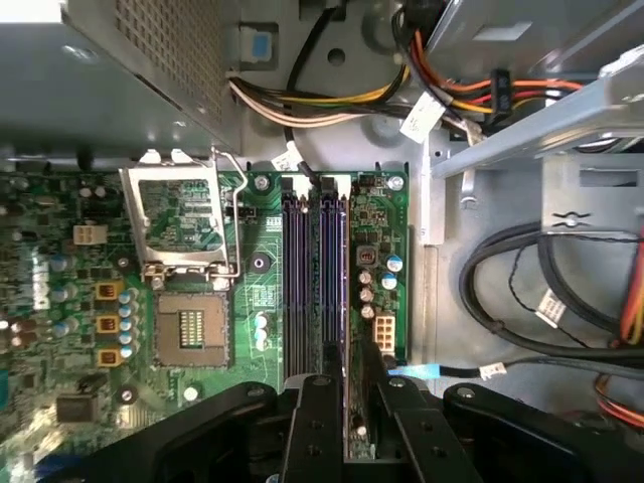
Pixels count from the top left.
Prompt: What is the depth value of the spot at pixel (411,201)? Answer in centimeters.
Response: The camera is 22.4 cm from the spot at pixel (411,201).

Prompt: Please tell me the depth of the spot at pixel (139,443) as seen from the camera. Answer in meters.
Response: Its depth is about 0.081 m.

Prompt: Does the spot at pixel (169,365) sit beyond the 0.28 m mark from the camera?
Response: no

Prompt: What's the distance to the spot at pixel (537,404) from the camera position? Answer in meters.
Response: Looks like 0.234 m.

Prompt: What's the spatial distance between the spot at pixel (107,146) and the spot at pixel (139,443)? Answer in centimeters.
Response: I get 15.6 cm.

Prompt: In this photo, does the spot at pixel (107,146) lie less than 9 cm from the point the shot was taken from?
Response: no

